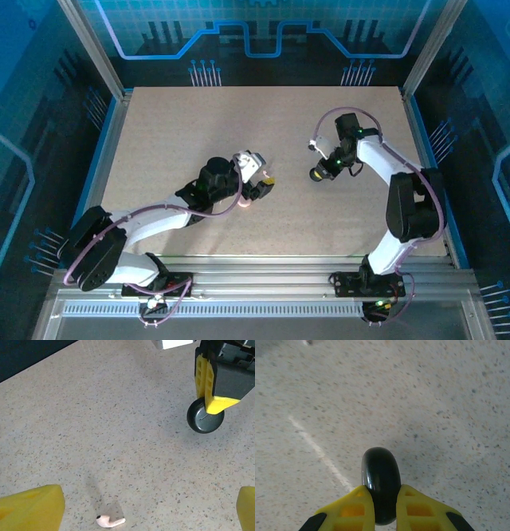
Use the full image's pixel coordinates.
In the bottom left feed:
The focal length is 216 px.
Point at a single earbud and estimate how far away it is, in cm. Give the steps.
Location: (104, 521)
Endpoints: (96, 521), (125, 521)
Size in pixels = 125 - 96 = 29 px
Actual size: about 3.3 cm
Depth = focal length * actual size / size in pixels = 216 * 3.3 / 29 = 24.6 cm
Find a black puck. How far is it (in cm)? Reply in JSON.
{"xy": [205, 417], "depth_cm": 26.9}
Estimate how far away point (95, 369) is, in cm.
49.0
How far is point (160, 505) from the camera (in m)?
0.259
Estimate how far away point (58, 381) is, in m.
0.470
